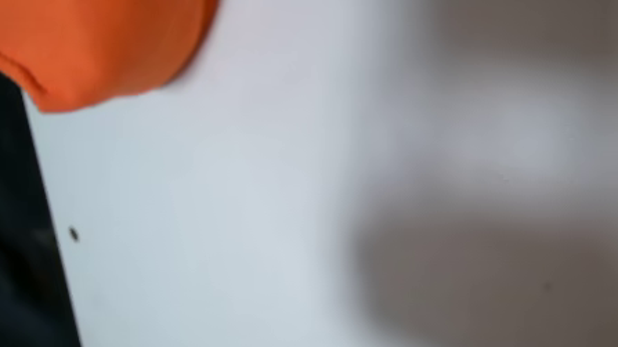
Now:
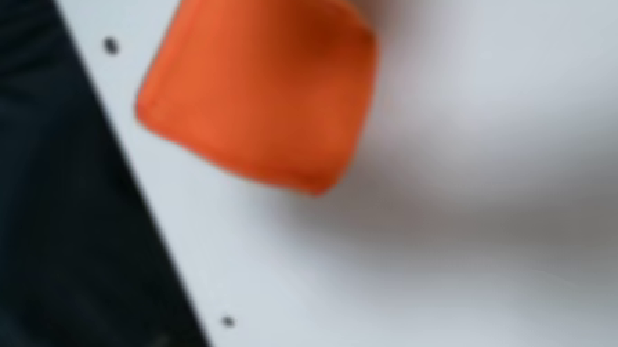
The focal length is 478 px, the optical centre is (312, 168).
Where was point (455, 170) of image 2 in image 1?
[330, 213]
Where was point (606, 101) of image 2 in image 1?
[543, 206]
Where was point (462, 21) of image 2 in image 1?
[387, 9]
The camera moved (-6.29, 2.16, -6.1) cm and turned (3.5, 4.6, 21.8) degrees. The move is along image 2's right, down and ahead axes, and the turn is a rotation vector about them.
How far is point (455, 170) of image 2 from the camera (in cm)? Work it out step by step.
Same point in image 1: (330, 213)
Lens distortion: small
Without the rotation = (330, 213) rotated by (-3.5, -4.6, -21.8) degrees = (314, 239)
Disparity in x = 314 - 455 = -141 px
Pixels from centre = 314 - 312 = 2 px
Depth = (focal length * move right - pixels from centre * move ahead) / disparity = (478 * (-6.29) - 2 * (-6.1)) / (-141) = (-3006.62 - (-12.2)) / (-141) = -2994.42 / (-141) = 21.2 cm
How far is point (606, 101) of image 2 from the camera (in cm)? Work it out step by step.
Same point in image 1: (543, 206)
Lens distortion: small
Without the rotation = (543, 206) rotated by (-3.5, -4.6, -21.8) degrees = (501, 154)
Disparity in x = 501 - 606 = -105 px
Pixels from centre = 501 - 312 = 189 px
Depth = (focal length * move right - pixels from centre * move ahead) / disparity = (478 * (-6.29) - 189 * (-6.1)) / (-105) = (-3006.62 - (-1152.9)) / (-105) = -1853.72 / (-105) = 17.7 cm
